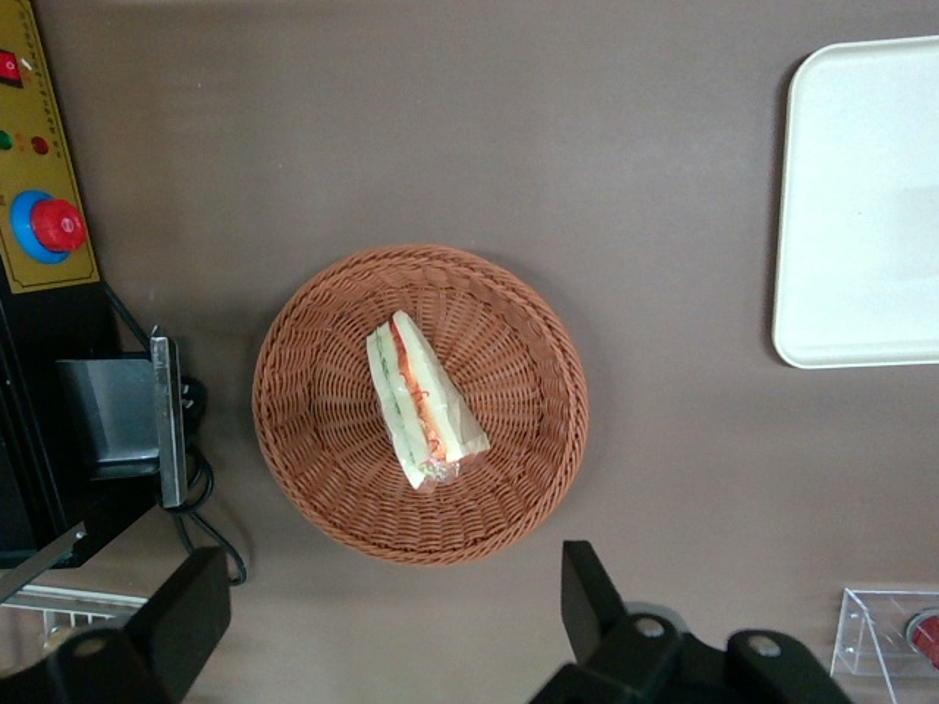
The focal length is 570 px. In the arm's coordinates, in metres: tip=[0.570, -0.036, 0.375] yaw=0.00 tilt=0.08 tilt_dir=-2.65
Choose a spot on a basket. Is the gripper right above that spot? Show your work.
Basket: at (503, 345)
Going straight down, the gripper lands at: (486, 336)
Error right in the image ≈ 0.016 m
Error up in the image ≈ -0.008 m
Image right, in the arm's axes = (cos(yaw), sin(yaw)) = (cos(0.00), sin(0.00)) = (1.000, 0.000)
Image up, in the arm's axes = (-sin(yaw), cos(yaw)) = (0.000, 1.000)
Move = error right · image right + error up · image up = 0.016 · (1.000, 0.000) + (-0.008) · (0.000, 1.000) = (0.016, -0.008) m
Goal = tip + move = (0.570, -0.036) + (0.016, -0.008) = (0.586, -0.044) m
Distance to move = √(0.016² + (-0.008)²) = 0.018 m
Lined up (within 0.02 m)? 0.018 < 0.02, so yes
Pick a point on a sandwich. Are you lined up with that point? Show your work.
Sandwich: at (435, 431)
Going straight down, the gripper lands at: (486, 336)
Error right in the image ≈ -0.035 m
Error up in the image ≈ -0.056 m
Image right, in the arm's axes = (cos(yaw), sin(yaw)) = (cos(0.00), sin(0.00)) = (1.000, 0.000)
Image up, in the arm's axes = (-sin(yaw), cos(yaw)) = (0.000, 1.000)
Move = error right · image right + error up · image up = -0.035 · (1.000, 0.000) + (-0.056) · (0.000, 1.000) = (-0.035, -0.056) m
Goal = tip + move = (0.570, -0.036) + (-0.035, -0.056) = (0.535, -0.092) m
Distance to move = √((-0.035)² + (-0.056)²) = 0.066 m
Lined up (within 0.02 m)? 0.066 ≥ 0.02, so no
